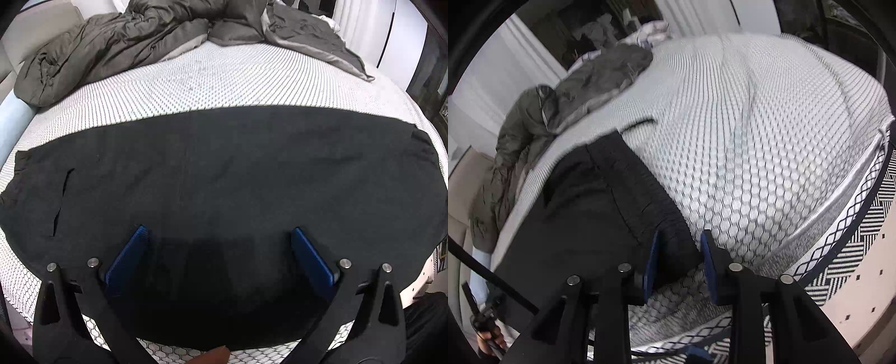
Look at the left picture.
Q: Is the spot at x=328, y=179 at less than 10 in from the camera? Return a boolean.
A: true
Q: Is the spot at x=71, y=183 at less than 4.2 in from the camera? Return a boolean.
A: false
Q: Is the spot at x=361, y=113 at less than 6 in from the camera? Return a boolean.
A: false
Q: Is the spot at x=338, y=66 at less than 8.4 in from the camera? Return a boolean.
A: false
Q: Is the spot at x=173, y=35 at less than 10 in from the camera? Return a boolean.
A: false
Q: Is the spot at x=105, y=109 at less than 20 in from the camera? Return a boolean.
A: true
